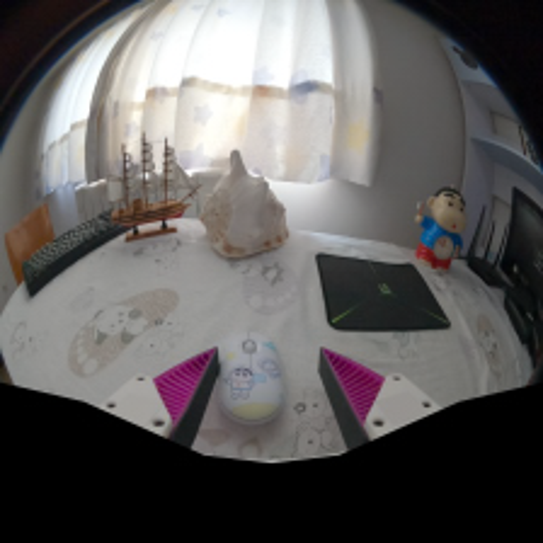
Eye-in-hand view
nearer to lens (the spot at pixel column 309, row 379 / the spot at pixel column 279, row 192):
spot at pixel column 309, row 379
the spot at pixel column 219, row 105 distance to camera (inches):
21.1
the spot at pixel column 374, row 105 camera depth (inches):
16.8
the spot at pixel column 427, row 151 range from camera (inches):
20.8
distance between the spot at pixel column 279, row 192 and the spot at pixel column 381, row 229 (inches):
16.2
viewer distance to the spot at pixel column 313, row 403 (inches):
6.8
the spot at pixel column 381, row 229 depth value (inches):
28.7
